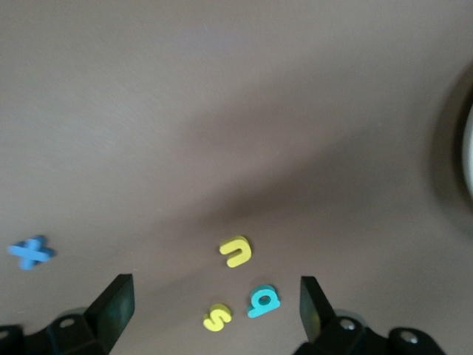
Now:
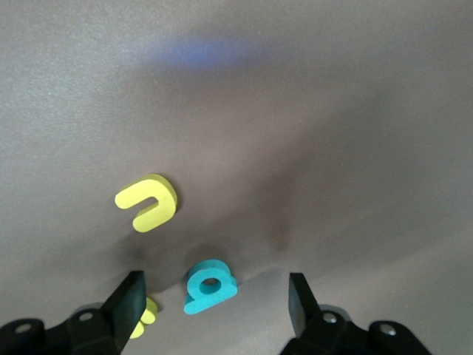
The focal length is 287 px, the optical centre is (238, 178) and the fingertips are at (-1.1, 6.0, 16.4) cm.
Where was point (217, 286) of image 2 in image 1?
[268, 300]
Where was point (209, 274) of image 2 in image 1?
[264, 293]
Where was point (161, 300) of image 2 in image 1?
[234, 308]
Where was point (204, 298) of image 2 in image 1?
[260, 307]
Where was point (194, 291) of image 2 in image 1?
[255, 303]
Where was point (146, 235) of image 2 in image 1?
[231, 269]
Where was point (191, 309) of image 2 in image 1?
[252, 314]
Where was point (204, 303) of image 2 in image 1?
[260, 311]
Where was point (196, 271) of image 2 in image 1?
[257, 291]
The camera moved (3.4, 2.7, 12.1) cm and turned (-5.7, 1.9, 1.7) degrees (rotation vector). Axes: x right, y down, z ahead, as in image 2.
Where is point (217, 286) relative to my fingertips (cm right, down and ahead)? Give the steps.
Same point in image 1: (268, 300)
Lens distortion: small
Without the rotation = (268, 300) rotated by (5.7, -1.9, -1.7) degrees = (261, 266)
Shift in x = 261 - 217 = 44 px
Pixels from centre = 261 - 238 = 23 px
Depth = (focal length * move right - pixels from centre * move ahead) / shift = (287 * 3.4 - 23 * 12.1) / 44 = (975.8 - 278.3) / 44 = 697.5 / 44 = 15.9 cm
Right of the camera = (x - centre x) * depth / focal length = (217 - 238) * 15.9 / 287 = -1.2 cm
Down from the camera = (y - centre y) * depth / focal length = (286 - 178) * 15.9 / 287 = 6.0 cm
Offset = (right, down, depth) - fingertips = (-1.2, 6.0, 15.9) - (-1.1, 6.0, 16.4) = (-0.1, 0.0, -0.5) cm
Between the fingers? yes
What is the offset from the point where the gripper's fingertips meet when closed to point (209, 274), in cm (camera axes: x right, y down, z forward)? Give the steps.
Same point in image 1: (264, 293)
Lens distortion: small
Without the rotation = (264, 293) rotated by (5.7, -1.9, -1.7) degrees = (257, 260)
Shift in x = 257 - 209 = 48 px
Pixels from centre = 257 - 238 = 19 px
Depth = (focal length * move right - pixels from centre * move ahead) / shift = (287 * 3.4 - 19 * 12.1) / 48 = (975.8 - 229.9) / 48 = 745.9 / 48 = 15.5 cm
Right of the camera = (x - centre x) * depth / focal length = (209 - 238) * 15.5 / 287 = -1.6 cm
Down from the camera = (y - centre y) * depth / focal length = (274 - 178) * 15.5 / 287 = 5.2 cm
Offset = (right, down, depth) - fingertips = (-1.6, 5.2, 15.5) - (-1.1, 6.0, 16.4) = (-0.5, -0.8, -0.9) cm
Between the fingers? yes
